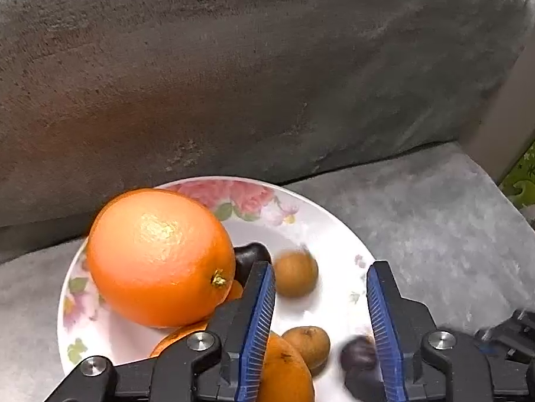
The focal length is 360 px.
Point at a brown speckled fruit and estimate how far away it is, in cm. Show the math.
Pixel: (297, 270)
Edges: (293, 250), (298, 297)
Size in the image = sqrt((298 - 293)**2 + (297 - 250)**2) = 47 px
True size ~ 2.7 cm
Distance = focal length * true size / size in the image = 360 * 2.7 / 47 = 20.7 cm
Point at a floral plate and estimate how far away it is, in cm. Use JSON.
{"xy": [257, 211], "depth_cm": 22.4}
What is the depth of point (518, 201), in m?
0.681
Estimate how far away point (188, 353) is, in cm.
6.9
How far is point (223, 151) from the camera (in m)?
0.219
